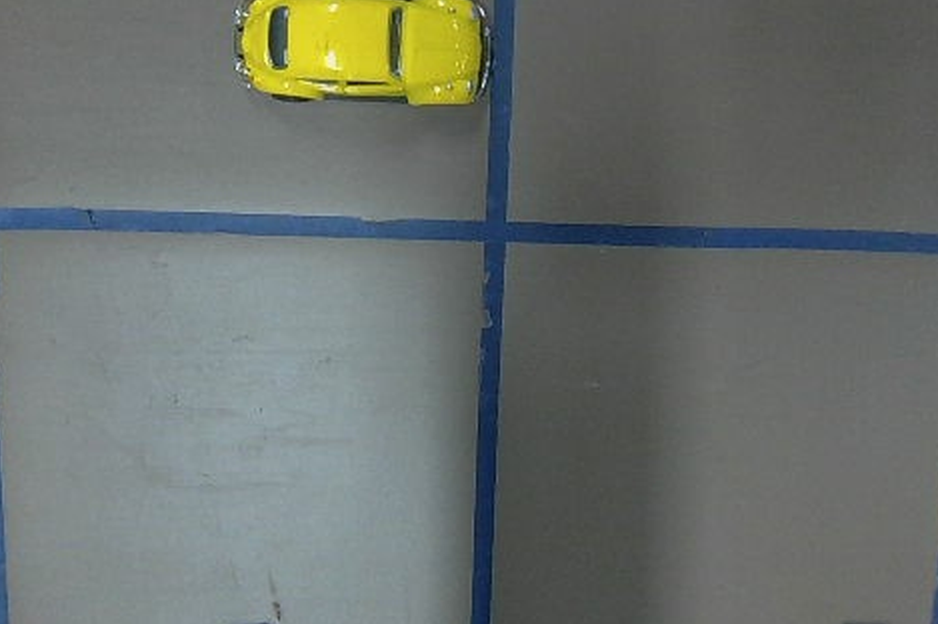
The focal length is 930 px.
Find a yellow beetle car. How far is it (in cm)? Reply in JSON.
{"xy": [309, 47], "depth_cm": 40.1}
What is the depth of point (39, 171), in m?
0.43
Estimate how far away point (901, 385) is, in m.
0.47
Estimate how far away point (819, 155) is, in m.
0.45
